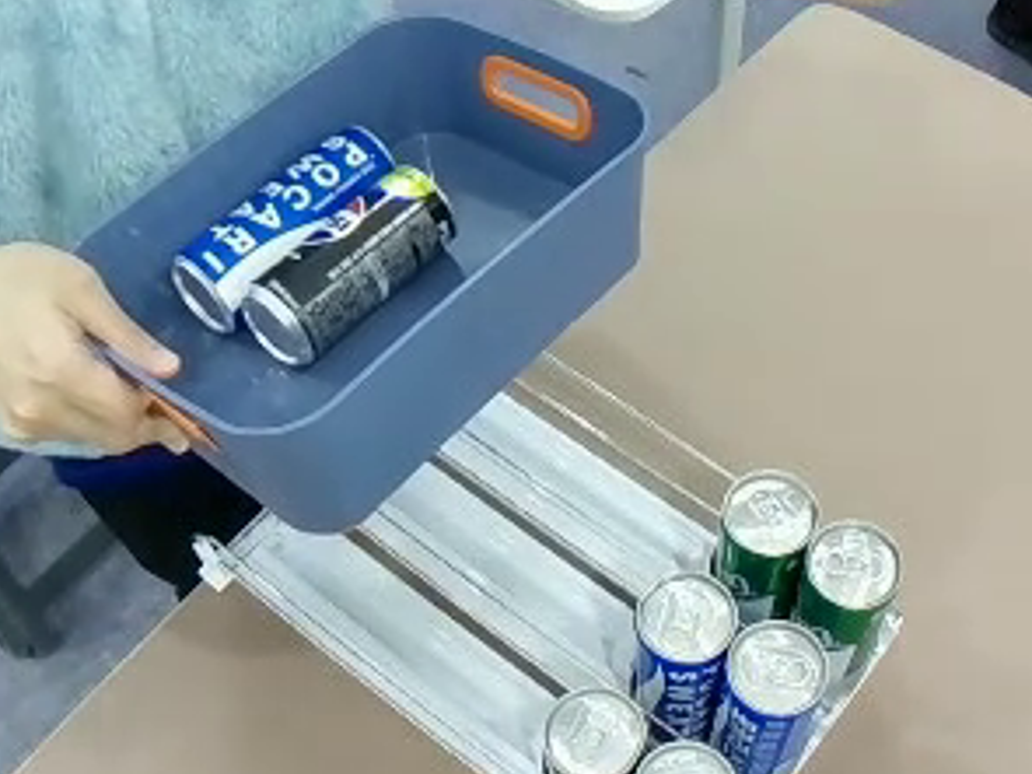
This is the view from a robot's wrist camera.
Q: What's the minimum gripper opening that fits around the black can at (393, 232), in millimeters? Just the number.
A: 50
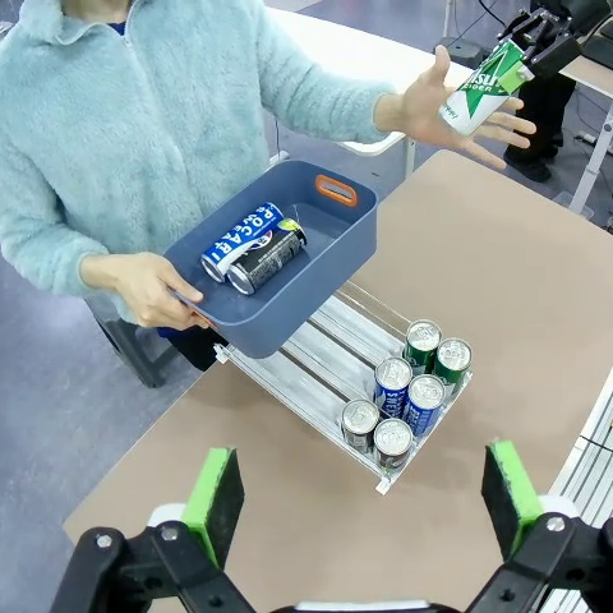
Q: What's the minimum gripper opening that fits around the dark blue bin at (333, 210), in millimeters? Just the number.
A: 290
